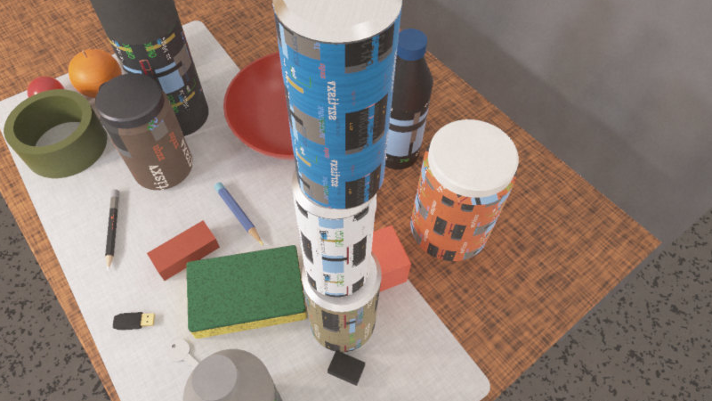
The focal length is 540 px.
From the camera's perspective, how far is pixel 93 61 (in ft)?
2.15

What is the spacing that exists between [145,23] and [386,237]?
317 mm

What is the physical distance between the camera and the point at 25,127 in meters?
0.64

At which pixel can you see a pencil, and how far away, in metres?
(111, 227), 0.589 metres

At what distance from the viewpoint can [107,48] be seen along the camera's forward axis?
0.75 metres

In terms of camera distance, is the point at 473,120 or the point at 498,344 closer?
the point at 473,120

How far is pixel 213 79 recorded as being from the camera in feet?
2.36

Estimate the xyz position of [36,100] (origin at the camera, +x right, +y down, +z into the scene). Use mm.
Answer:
(-378, -118, 632)

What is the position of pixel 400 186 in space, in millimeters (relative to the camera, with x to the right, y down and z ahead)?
(53, -16, 634)

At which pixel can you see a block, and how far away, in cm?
[346, 367], 51.0 cm

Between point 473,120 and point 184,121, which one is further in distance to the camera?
point 184,121

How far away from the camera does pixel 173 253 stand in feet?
1.84

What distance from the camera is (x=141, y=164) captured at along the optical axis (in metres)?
0.57

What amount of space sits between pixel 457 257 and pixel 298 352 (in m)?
0.19

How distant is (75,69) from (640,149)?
0.74m

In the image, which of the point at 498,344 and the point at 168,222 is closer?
the point at 498,344

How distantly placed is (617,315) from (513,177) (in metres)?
0.88

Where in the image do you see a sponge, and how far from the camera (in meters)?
(244, 291), 0.533 meters

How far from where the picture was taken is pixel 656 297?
4.030 feet

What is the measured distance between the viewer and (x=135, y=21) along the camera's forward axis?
20.32 inches
